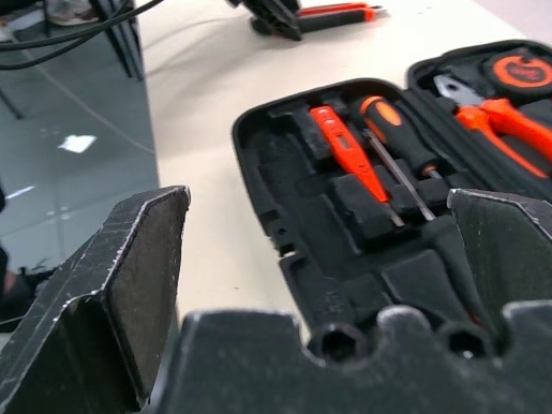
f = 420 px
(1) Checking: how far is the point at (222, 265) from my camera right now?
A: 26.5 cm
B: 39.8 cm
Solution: A
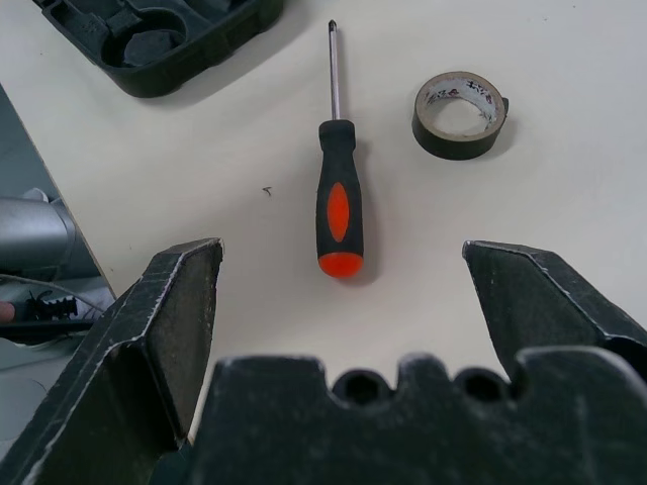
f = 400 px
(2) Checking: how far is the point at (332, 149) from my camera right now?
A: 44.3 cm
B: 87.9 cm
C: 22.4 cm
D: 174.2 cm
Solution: C
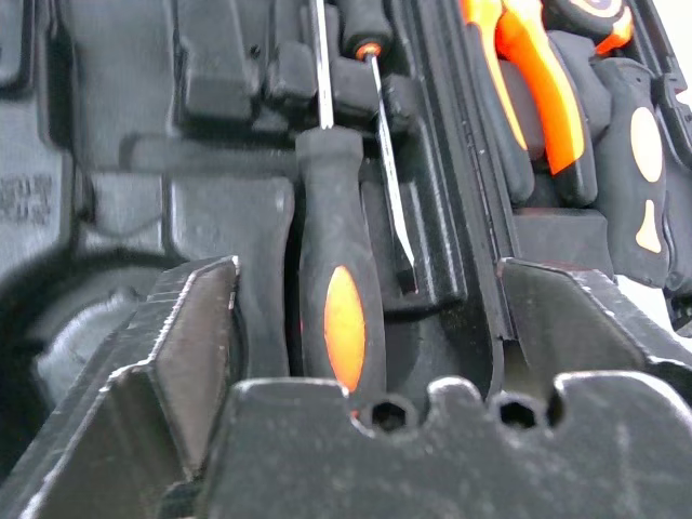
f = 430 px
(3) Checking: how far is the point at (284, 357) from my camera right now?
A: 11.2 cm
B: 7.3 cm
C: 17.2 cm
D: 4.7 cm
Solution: A
